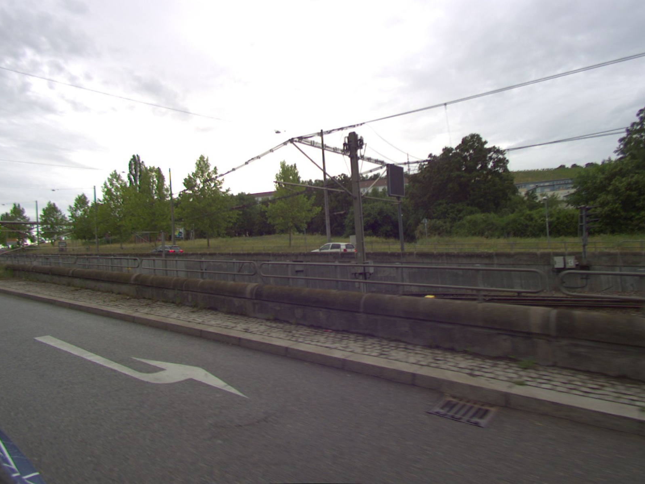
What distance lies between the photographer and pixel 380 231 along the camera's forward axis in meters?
56.2

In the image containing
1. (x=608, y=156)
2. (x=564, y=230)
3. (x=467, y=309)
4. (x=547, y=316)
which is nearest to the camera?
(x=547, y=316)

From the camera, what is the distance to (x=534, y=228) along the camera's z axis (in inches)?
1554

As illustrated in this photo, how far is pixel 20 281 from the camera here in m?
16.0

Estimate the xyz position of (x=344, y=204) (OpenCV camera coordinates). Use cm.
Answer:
(378, -617, 6852)

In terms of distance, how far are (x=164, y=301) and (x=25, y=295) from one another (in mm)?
5831

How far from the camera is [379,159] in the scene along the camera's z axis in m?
18.7

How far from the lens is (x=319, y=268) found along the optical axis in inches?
1019

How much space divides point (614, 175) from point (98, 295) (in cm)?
4323

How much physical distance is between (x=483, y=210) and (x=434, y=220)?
7205mm

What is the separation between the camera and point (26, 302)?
433 inches

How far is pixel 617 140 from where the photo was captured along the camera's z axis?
4232cm

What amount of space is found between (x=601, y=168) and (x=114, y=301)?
44321 millimetres

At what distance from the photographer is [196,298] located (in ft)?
28.3

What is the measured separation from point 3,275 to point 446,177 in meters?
43.8

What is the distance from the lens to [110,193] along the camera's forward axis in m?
69.1

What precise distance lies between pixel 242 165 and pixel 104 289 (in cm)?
682

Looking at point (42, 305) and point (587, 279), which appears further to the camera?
point (587, 279)

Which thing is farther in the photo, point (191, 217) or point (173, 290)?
point (191, 217)

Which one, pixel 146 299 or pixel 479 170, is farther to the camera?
pixel 479 170

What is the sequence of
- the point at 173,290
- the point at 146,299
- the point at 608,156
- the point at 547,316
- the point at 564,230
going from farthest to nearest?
the point at 608,156 > the point at 564,230 > the point at 547,316 > the point at 146,299 > the point at 173,290

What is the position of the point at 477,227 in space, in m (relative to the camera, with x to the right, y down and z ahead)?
(16.31, -1.46, 42.61)

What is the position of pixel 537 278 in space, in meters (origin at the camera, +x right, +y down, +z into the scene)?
(9.96, 1.63, 18.80)
